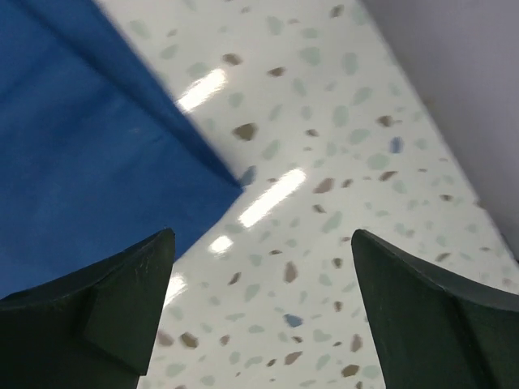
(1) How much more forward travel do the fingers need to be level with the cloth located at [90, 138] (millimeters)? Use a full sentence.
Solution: The forward offset of the cloth located at [90, 138] from the gripper's fingertips along the gripper's pointing direction is 108 millimeters.
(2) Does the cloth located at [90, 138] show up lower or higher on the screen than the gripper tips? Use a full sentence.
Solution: In the picture, the cloth located at [90, 138] appears higher than the gripper tips.
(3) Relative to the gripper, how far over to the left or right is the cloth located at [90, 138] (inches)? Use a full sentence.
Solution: Laterally, the cloth located at [90, 138] lies away from the gripper tips by 5.2 inches left.
